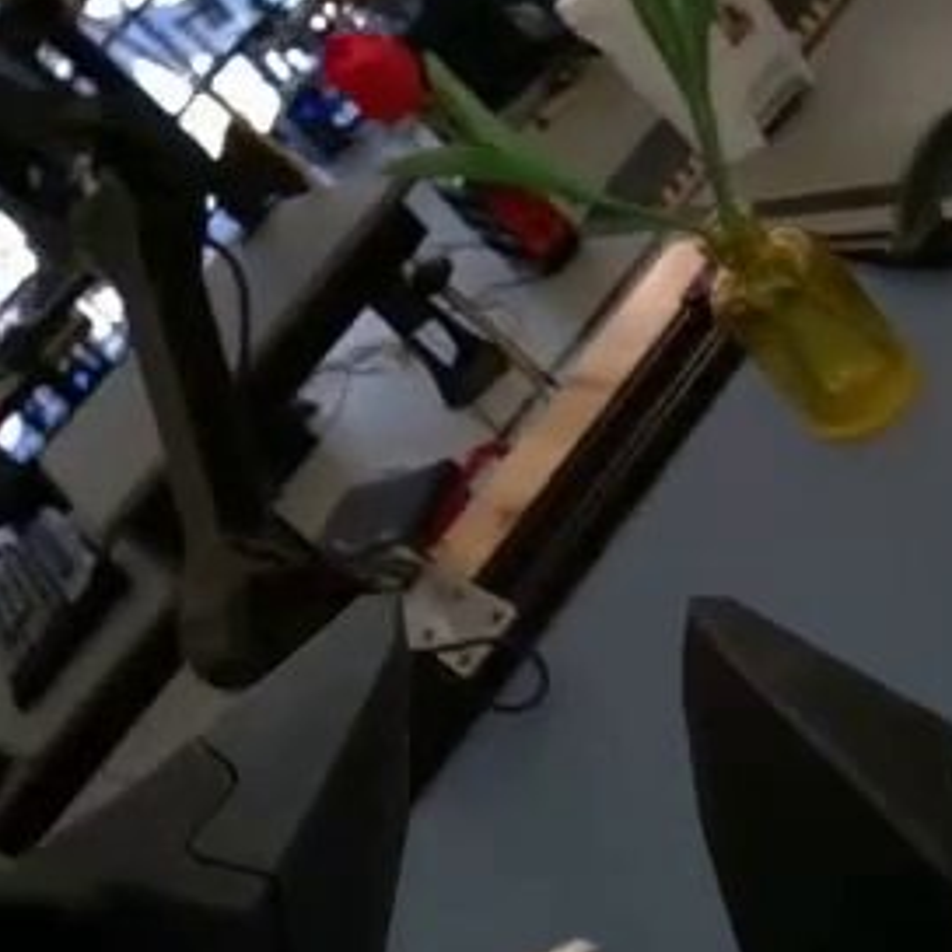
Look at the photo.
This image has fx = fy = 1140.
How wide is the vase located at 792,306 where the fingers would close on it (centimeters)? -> 6.3 cm
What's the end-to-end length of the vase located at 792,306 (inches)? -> 4.8 in
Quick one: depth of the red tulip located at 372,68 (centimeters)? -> 49.1 cm
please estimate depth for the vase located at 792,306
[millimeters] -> 544 mm
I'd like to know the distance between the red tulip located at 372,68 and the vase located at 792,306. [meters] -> 0.226 m
